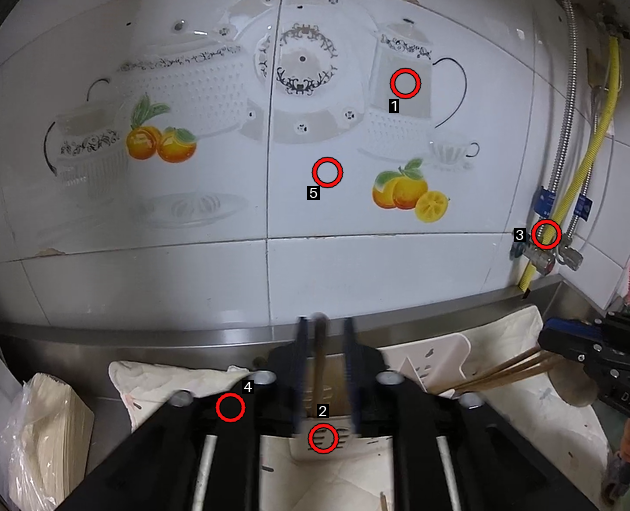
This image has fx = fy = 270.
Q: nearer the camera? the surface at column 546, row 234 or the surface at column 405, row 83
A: the surface at column 405, row 83
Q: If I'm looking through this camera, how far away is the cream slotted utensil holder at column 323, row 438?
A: 20.1 cm
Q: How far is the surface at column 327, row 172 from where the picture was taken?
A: 23.0 cm
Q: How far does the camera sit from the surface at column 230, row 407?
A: 6.4 cm
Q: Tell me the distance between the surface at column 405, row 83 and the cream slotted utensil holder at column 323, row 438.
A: 33.1 cm
